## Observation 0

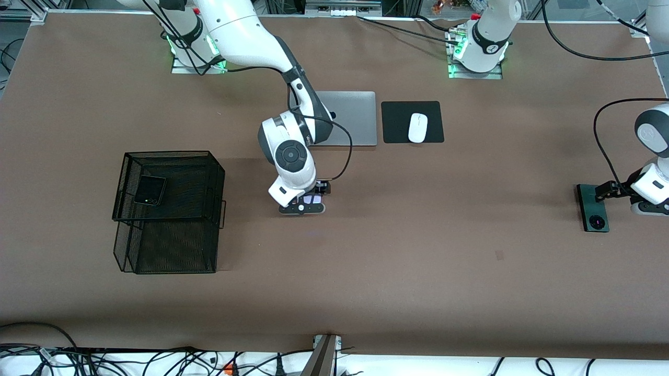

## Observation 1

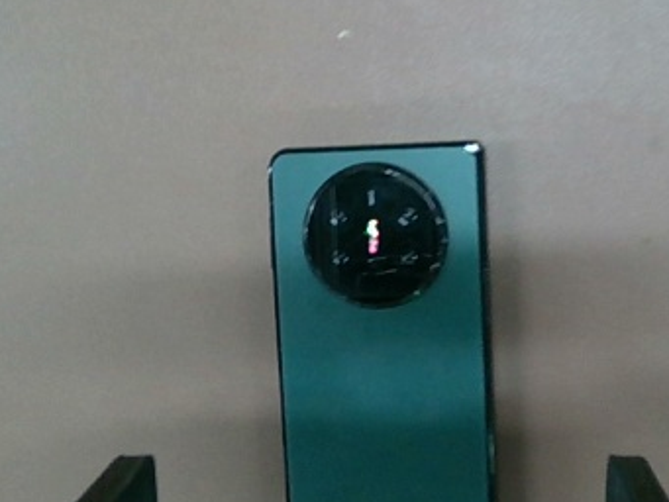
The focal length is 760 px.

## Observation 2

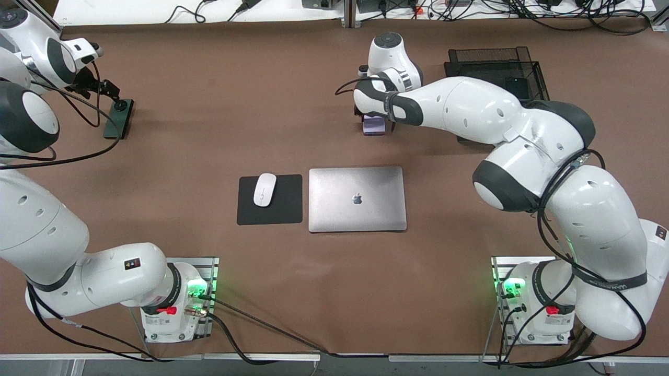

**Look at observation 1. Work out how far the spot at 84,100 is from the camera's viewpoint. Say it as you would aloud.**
twenty-eight centimetres

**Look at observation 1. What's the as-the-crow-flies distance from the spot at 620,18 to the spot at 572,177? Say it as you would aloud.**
five centimetres

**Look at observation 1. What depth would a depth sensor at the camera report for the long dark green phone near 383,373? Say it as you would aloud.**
twenty-five centimetres

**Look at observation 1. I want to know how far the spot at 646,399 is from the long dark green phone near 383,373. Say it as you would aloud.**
nine centimetres

